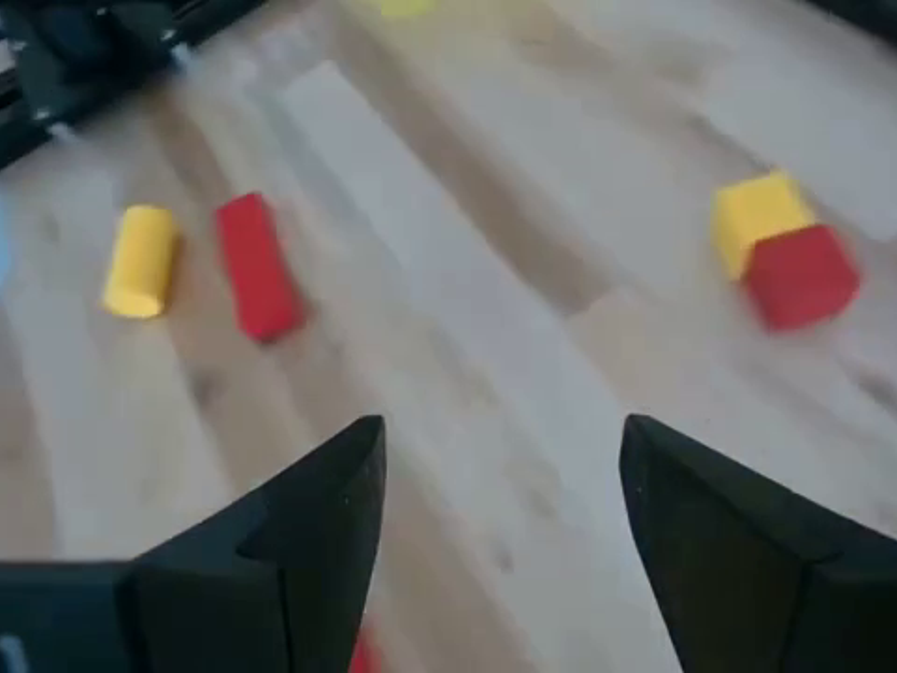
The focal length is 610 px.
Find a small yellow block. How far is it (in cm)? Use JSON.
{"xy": [763, 208], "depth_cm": 26.2}
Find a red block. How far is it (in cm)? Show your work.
Location: (800, 279)
Edges: (779, 236), (820, 318)
Apparent span = sqrt((820 - 779)^2 + (318 - 236)^2) = 92 px
Real span: about 3.8 cm
Depth = focal length * real span / apparent span = 610 * 3.8 / 92 = 25.2 cm
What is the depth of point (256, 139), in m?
0.412
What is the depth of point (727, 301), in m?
0.276
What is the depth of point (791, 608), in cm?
6.1
